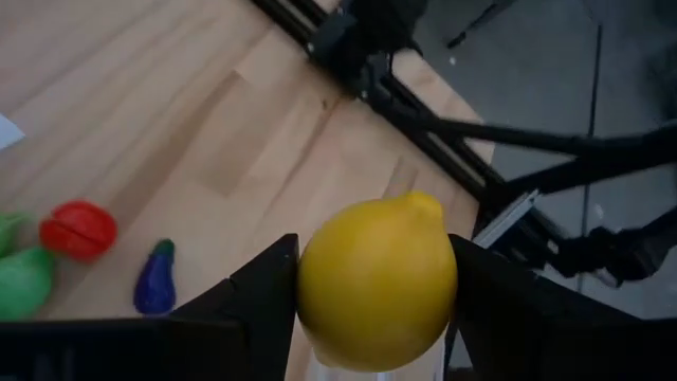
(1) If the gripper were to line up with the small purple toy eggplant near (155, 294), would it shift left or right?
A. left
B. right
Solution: A.
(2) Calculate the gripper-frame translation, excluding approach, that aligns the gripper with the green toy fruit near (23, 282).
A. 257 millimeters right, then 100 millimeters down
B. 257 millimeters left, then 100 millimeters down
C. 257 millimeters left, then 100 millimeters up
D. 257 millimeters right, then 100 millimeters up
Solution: B.
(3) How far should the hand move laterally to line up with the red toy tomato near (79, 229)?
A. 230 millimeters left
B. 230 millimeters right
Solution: A.
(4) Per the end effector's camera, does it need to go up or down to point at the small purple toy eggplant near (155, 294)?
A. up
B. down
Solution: B.
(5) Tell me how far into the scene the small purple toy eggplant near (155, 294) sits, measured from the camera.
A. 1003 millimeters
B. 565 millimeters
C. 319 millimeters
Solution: C.
